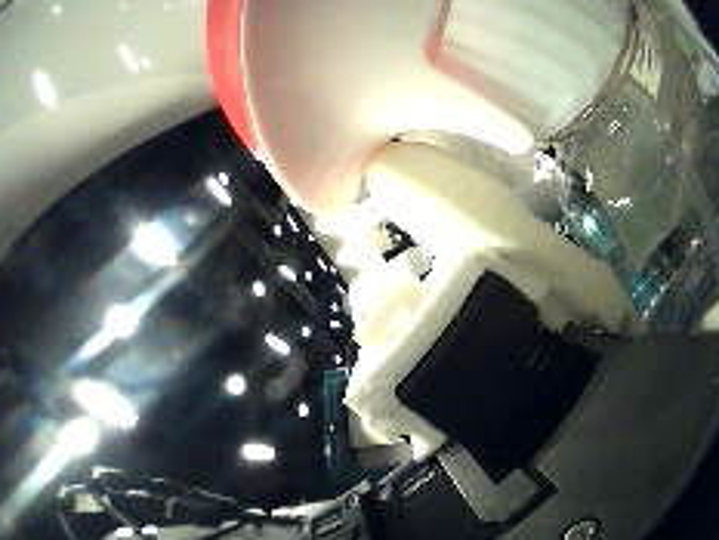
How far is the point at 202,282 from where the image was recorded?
3106mm

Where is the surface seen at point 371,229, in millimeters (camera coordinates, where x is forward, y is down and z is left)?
(6217, -1058, -343)

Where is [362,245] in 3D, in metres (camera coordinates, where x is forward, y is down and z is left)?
(6.567, -0.682, -0.097)

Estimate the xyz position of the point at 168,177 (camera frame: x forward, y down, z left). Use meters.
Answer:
(2.779, -1.395, 2.989)

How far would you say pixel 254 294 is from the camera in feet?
13.324

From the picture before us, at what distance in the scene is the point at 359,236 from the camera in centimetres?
640.1

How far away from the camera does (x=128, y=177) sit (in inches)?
85.02

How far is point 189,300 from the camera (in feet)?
9.364

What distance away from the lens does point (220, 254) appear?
3.531 meters

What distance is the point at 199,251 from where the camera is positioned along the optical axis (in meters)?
3.147

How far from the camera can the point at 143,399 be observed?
1.907m

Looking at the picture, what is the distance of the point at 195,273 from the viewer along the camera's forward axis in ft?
9.940
